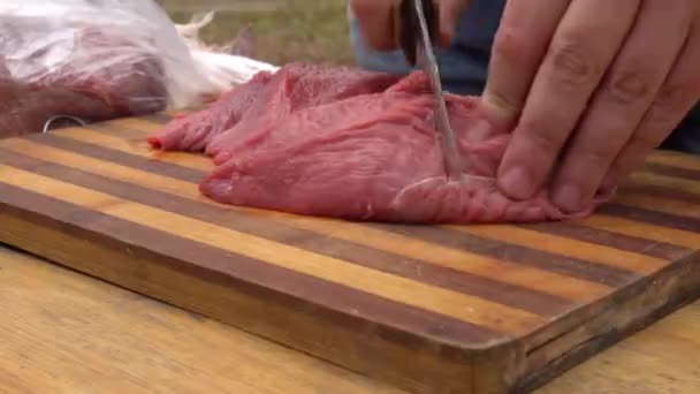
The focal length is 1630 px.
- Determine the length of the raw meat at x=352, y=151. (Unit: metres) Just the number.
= 0.230
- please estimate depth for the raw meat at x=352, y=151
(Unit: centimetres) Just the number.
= 83.4
